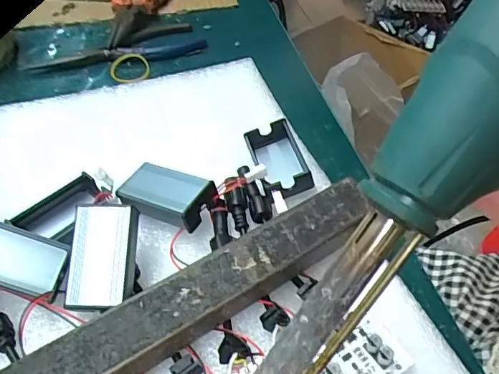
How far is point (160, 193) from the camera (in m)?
0.262
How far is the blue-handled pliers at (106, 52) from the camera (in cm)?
41.6
